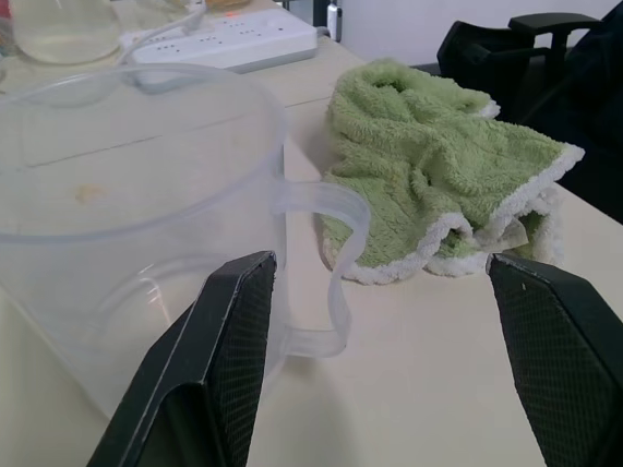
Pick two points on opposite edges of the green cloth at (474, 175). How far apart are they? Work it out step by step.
Physical span ~ 13.0 cm
Edge pixels: (330, 170), (559, 178)
Apparent span = sqrt((559 - 330)**2 + (178 - 170)**2) = 229 px
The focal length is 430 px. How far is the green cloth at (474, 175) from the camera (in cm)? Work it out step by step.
Depth = focal length * physical span / apparent span = 430 * 13.0 / 229 = 24.4 cm
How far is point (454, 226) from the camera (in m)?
0.219
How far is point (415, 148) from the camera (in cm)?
26.0
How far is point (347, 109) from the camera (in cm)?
27.0
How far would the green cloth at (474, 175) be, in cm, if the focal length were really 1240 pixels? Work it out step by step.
Depth = focal length * physical span / apparent span = 1240 * 13.0 / 229 = 70.4 cm
